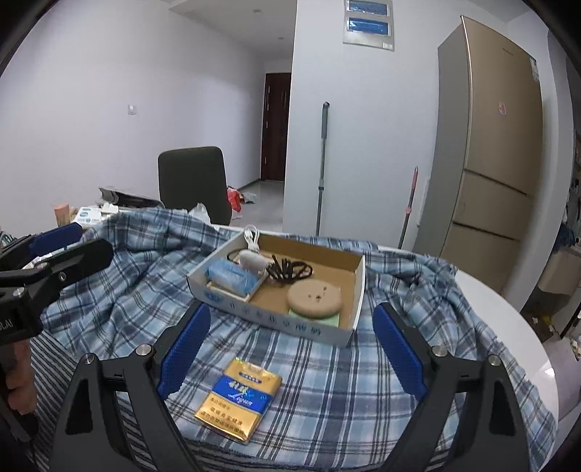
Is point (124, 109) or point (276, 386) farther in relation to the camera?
point (124, 109)

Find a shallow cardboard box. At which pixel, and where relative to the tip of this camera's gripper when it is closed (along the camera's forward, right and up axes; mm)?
(269, 320), offset (143, -27, -63)

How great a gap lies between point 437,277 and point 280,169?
4.062 meters

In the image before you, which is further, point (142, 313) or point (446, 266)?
point (446, 266)

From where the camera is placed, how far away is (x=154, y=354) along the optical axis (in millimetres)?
64

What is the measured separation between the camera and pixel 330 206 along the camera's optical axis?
1.455m

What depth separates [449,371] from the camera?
5.3 centimetres

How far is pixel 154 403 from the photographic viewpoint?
4.3 centimetres

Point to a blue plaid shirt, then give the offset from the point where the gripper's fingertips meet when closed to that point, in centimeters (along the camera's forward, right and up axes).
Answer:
(138, 290), offset (17.1, -24.8, -4.2)

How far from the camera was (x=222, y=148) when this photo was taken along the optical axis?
278.2 centimetres

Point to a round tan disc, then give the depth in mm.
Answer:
(314, 299), 303 mm

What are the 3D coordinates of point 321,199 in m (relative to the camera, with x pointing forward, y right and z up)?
(1.437, 0.212, 0.285)

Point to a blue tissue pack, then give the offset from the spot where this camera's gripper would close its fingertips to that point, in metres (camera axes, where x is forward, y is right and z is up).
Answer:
[232, 277], offset (0.197, -0.086, -0.016)

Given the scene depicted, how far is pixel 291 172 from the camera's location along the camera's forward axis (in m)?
1.431

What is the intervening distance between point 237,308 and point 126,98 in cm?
193.0

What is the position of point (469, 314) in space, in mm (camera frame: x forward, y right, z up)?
(248, 279, -111)

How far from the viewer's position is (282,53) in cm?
281.8

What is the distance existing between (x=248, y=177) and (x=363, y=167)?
2841mm

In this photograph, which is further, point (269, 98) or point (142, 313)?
point (269, 98)

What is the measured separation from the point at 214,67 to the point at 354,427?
317.5 centimetres

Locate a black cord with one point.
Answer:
(291, 271)

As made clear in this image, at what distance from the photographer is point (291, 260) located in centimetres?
43.1
